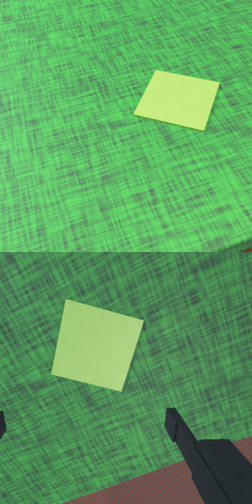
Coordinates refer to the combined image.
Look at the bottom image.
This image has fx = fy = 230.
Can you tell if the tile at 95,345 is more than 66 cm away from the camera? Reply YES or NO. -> NO
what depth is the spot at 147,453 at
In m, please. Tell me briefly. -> The camera is separated from the spot at 147,453 by 0.386 m.
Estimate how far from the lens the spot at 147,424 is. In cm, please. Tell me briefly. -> The depth of the spot at 147,424 is 36.8 cm.
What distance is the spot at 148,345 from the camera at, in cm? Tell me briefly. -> The range from the camera to the spot at 148,345 is 32.6 cm.
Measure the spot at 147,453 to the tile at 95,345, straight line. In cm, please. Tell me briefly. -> The spot at 147,453 and the tile at 95,345 are 20.0 cm apart.
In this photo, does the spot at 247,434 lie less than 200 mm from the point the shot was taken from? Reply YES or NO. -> NO
